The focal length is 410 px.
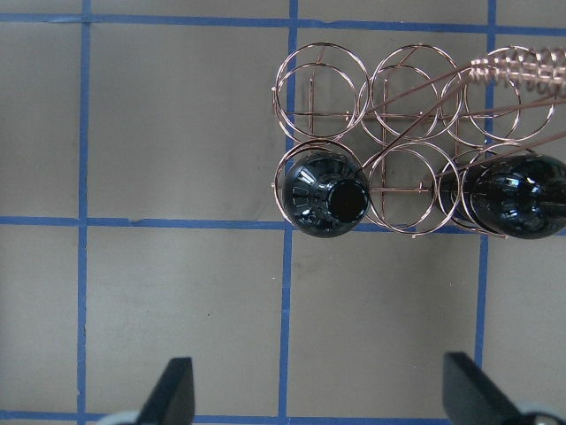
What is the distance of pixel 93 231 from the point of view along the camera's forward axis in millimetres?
485

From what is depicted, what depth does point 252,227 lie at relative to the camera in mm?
488

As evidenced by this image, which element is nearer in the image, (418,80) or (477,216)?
(477,216)

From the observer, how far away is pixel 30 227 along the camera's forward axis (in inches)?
19.03

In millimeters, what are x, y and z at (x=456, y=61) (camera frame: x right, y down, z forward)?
(201, -176, 486)

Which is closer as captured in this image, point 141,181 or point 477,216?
point 477,216

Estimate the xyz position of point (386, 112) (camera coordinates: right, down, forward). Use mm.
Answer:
(117, -116, 486)

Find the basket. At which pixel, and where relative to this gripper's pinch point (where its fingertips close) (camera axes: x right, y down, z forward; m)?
[407,115], offset (0.130, -0.172, 0.326)

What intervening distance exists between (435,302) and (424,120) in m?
0.219

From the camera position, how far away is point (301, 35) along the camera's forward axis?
1.575 feet

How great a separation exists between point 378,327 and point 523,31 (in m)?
0.394

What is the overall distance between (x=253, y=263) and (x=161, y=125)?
196mm

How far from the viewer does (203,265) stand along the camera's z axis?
0.489 metres

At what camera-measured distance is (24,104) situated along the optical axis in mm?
477

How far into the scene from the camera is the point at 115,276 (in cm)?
48.7

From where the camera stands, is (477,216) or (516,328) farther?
(516,328)

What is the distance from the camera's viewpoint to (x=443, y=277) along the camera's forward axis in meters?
0.494

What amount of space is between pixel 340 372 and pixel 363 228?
6.95 inches
